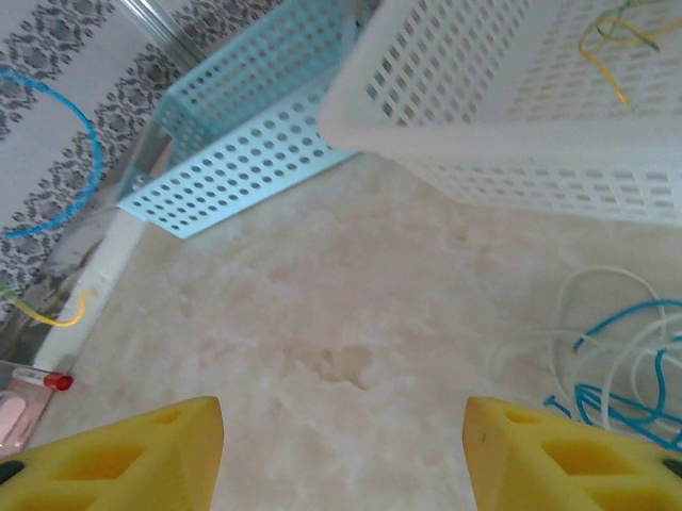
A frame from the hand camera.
Operator: Horizontally in the photo, is the path from the white basket seen at (474,93) to the light blue basket seen at (238,148) to the right or to the left?
Robot: left
Operator: Along the gripper's pointing axis, does a displacement of 60 centimetres bring the fingertips beyond the plane level with the light blue basket seen at (238,148)?
Robot: Yes.
